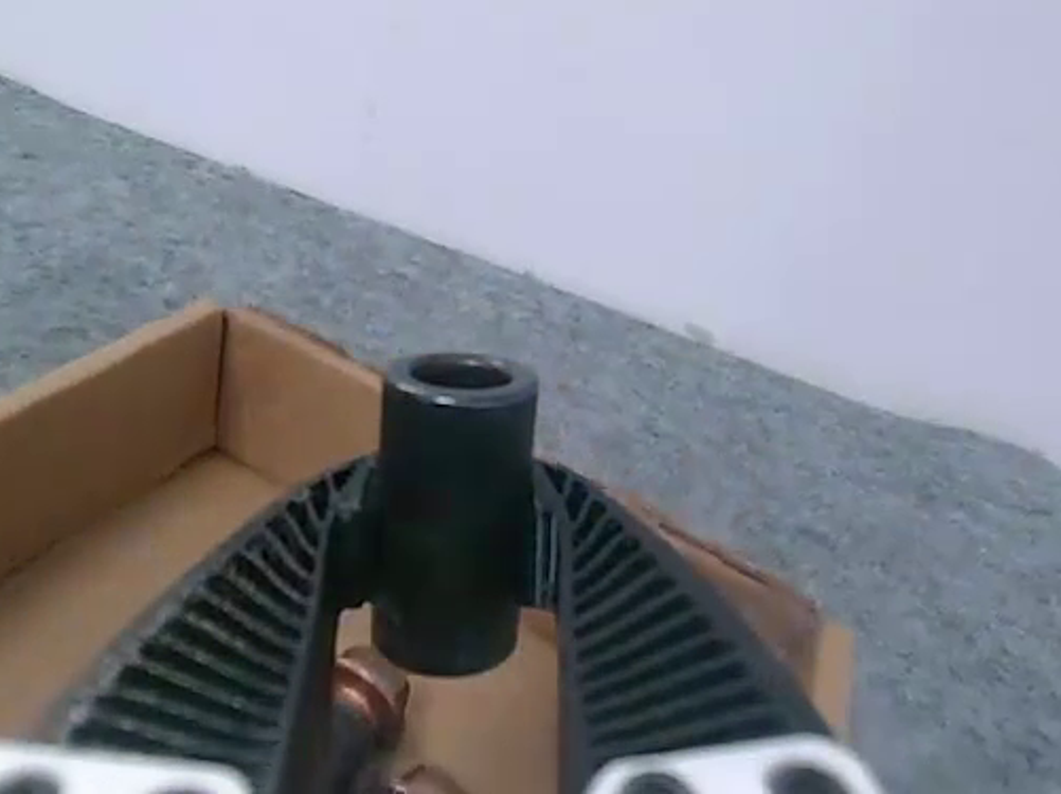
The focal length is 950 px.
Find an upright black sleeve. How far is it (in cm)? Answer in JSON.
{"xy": [456, 500], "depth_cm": 11.1}
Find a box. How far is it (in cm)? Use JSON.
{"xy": [43, 488], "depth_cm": 18.6}
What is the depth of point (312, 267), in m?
0.340
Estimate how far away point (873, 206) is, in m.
0.347
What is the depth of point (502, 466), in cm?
11.2
